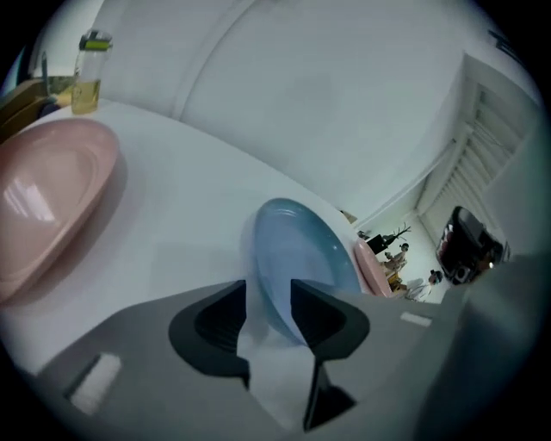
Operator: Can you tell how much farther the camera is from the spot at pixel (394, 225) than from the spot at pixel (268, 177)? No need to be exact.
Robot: 2511 mm
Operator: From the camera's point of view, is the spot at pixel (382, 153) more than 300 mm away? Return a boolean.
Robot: true
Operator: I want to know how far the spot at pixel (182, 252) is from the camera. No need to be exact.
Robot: 119 mm
